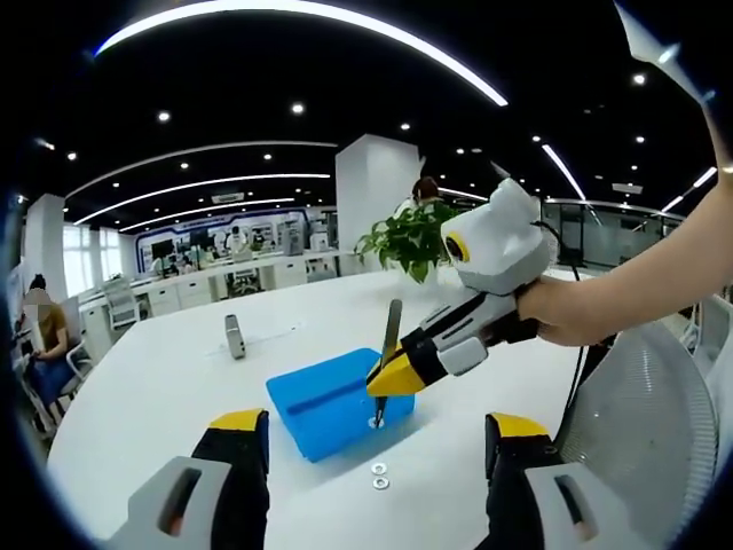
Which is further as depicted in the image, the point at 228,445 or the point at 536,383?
the point at 536,383

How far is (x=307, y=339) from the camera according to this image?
1.746ft

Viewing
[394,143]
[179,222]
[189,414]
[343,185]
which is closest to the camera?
[189,414]

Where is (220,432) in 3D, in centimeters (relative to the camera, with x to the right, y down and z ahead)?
(-6.5, 5.4, 7.0)

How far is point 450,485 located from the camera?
0.17 metres

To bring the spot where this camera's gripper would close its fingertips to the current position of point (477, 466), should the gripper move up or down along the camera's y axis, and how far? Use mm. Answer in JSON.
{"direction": "down", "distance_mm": 117}

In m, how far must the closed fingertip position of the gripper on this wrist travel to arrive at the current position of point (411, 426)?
0.18

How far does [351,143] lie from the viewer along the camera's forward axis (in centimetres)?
307.1

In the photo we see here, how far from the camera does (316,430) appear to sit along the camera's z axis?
202 mm

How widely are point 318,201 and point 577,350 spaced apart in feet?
18.11

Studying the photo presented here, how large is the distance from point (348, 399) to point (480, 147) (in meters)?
4.25

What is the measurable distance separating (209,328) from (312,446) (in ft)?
2.02

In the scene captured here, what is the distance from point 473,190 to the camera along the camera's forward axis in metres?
4.52

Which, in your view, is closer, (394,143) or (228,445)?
(228,445)

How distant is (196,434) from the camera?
21.6cm

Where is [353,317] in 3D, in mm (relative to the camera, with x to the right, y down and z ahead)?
(-78, 56, 666)

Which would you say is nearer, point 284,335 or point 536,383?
point 536,383

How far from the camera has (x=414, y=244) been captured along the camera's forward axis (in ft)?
2.45

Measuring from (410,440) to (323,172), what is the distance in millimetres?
5089

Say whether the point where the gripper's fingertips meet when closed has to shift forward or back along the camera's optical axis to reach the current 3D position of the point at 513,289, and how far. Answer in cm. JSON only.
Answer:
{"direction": "forward", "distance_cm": 3.4}

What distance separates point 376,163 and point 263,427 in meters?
3.33

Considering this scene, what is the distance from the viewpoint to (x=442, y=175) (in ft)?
14.25

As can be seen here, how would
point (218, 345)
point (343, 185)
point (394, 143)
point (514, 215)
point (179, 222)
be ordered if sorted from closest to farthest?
point (514, 215)
point (218, 345)
point (394, 143)
point (343, 185)
point (179, 222)

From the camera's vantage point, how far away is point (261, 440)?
79 millimetres

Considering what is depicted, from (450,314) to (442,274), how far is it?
3.568 ft

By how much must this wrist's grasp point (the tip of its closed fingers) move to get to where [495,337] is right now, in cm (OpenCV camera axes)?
(8.1, -2.9, 4.9)

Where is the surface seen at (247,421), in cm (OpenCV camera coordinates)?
(-5.9, 5.4, 8.4)
